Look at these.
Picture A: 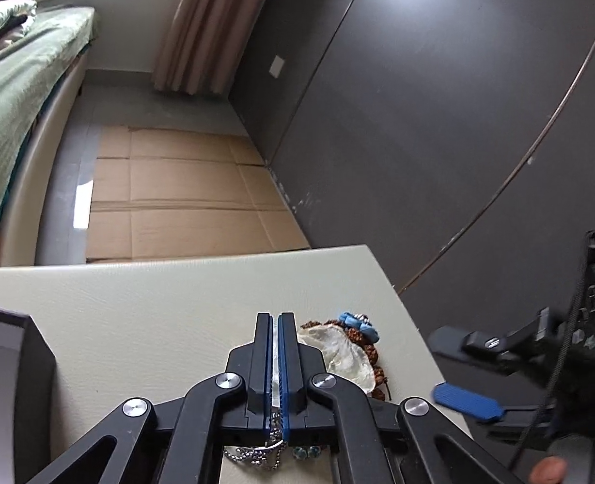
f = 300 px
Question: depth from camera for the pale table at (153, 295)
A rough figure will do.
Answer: 8 in from the camera.

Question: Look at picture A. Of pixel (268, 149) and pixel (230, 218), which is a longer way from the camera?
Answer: Pixel (268, 149) is further.

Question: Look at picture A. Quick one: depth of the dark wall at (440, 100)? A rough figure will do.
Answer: About 23 in from the camera.

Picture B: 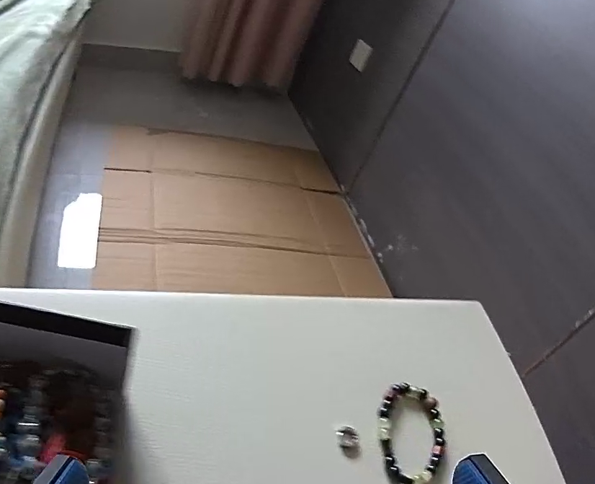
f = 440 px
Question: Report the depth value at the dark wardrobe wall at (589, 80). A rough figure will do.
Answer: Maybe 24 in.

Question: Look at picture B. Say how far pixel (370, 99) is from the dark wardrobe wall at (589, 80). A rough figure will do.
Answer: Straight line: 27 in.

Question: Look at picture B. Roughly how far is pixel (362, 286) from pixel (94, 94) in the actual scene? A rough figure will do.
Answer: My estimate is 42 in.

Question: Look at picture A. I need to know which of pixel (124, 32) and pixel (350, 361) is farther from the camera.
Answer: That would be pixel (124, 32).

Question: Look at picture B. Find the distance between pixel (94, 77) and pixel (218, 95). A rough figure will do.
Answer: Somewhere around 18 in.

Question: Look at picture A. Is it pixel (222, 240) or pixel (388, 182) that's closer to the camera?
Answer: Pixel (388, 182) is nearer the lens.

